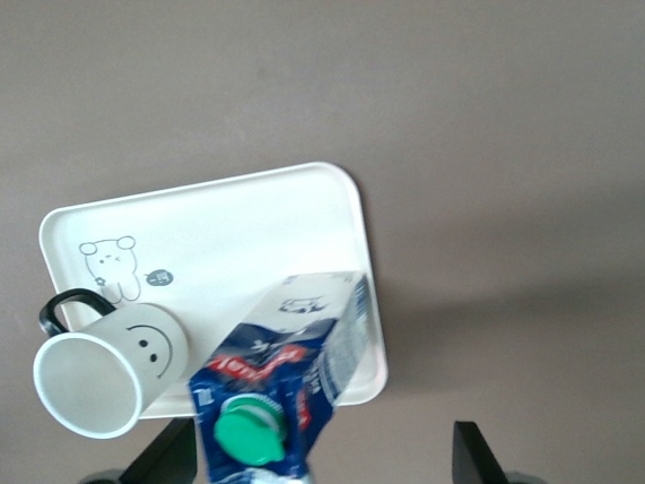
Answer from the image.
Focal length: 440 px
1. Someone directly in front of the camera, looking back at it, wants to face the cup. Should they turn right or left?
Right
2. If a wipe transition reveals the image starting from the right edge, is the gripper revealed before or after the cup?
Before
